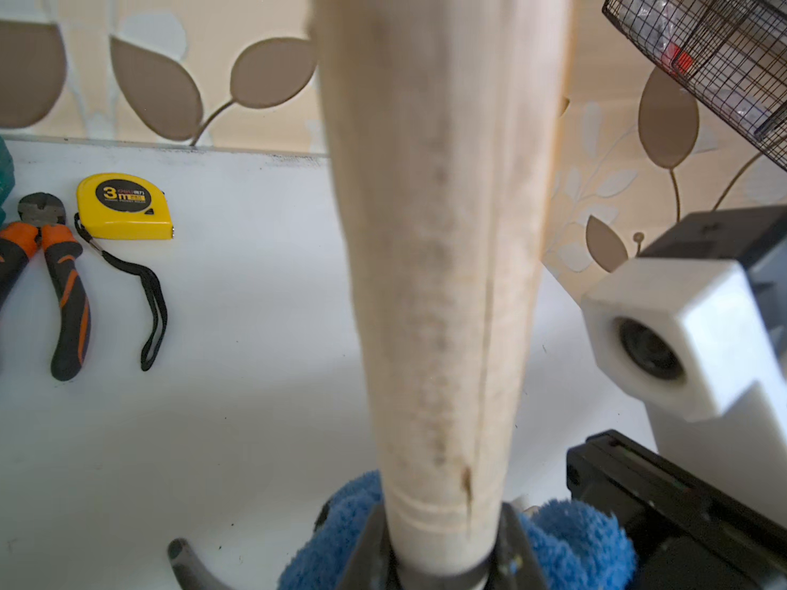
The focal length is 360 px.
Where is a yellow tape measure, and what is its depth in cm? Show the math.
Pixel: (122, 205)
Edge pixels: (125, 174), (125, 239)
Span in the image = 239 − 174 = 65 px
Physical span ≈ 5.4 cm
Depth = focal length × physical span / span in the image = 360 × 5.4 / 65 = 29.9 cm
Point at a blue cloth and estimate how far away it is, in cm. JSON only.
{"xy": [584, 552], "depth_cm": 10.2}
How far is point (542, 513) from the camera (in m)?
0.111
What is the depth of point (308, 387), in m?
0.307
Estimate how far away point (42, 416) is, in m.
0.215
